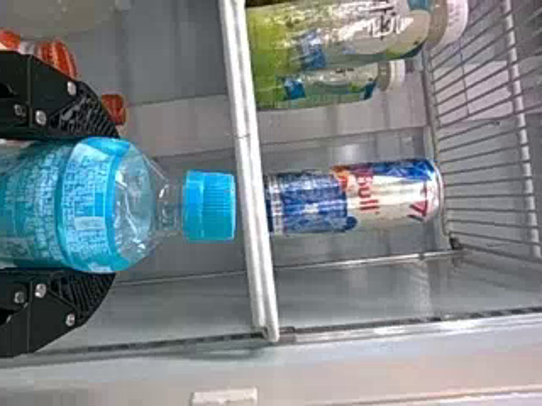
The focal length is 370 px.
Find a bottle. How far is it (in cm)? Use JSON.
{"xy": [51, 205], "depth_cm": 13.6}
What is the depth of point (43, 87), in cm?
13.3
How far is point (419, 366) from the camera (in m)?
0.20
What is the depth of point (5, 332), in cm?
11.2
